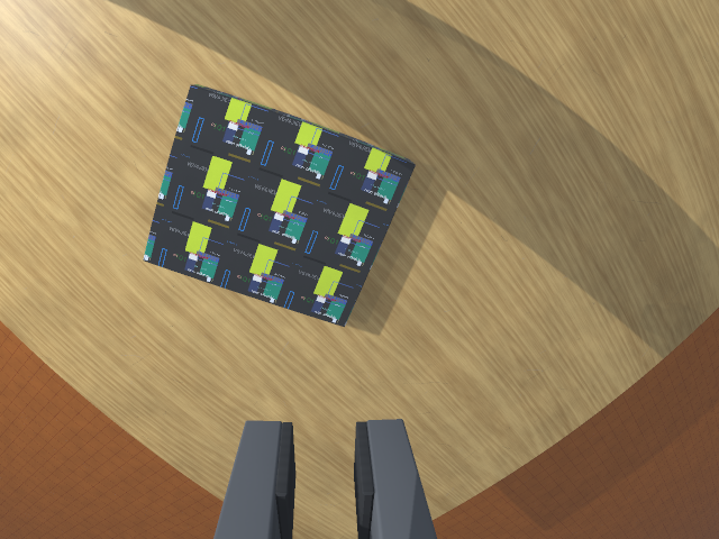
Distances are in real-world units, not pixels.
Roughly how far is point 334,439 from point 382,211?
0.267 meters

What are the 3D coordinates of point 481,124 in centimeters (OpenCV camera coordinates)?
(10.5, -12.2, 38.7)

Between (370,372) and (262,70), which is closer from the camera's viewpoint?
(262,70)

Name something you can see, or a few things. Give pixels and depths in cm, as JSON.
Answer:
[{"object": "box", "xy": [273, 204], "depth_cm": 37.1}]

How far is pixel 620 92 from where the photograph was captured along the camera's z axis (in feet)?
1.260

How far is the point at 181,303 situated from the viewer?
0.425 metres

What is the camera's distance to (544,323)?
471mm

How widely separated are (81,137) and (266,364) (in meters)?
0.276

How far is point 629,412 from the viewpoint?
146.7cm

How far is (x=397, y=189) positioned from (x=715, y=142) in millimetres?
366

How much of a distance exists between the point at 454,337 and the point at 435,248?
97mm

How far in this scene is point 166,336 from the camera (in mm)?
437

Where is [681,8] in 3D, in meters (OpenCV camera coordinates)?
(0.325, -0.254, 0.353)

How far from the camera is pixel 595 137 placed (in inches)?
15.71

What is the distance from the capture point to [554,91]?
1.247 ft

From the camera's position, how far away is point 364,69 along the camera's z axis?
36.1 cm
